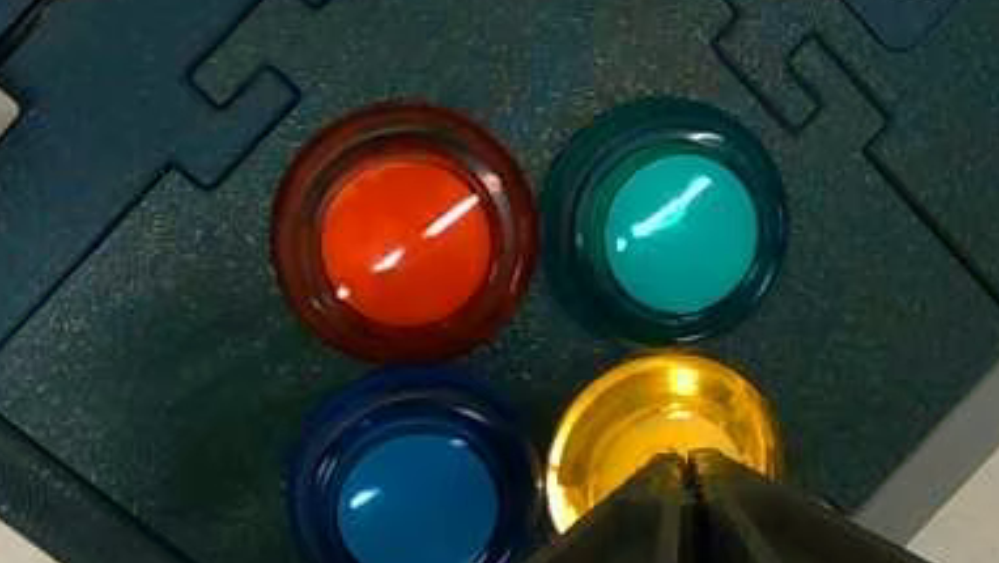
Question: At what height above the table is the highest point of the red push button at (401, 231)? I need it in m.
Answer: Measured up from the table, the highest point of the red push button at (401, 231) is at 0.094 metres.

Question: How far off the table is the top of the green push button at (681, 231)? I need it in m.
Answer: Measured up from the table, the highest point of the green push button at (681, 231) is at 0.094 metres.

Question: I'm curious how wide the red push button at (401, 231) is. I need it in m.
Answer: To fit around the red push button at (401, 231), the fingers should spread 0.031 metres.

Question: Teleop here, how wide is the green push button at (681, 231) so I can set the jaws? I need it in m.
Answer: The width of the green push button at (681, 231) is 0.020 metres.

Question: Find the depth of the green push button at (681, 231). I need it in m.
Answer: The depth of the green push button at (681, 231) is 0.140 metres.

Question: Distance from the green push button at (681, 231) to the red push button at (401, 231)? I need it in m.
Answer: Measured point to point, the red push button at (401, 231) and the green push button at (681, 231) are 0.034 metres apart.

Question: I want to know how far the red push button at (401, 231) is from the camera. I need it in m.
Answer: In this image, the depth of the red push button at (401, 231) is roughly 0.133 metres.

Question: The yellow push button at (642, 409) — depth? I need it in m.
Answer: The yellow push button at (642, 409) appears at a camera distance of 0.148 metres.

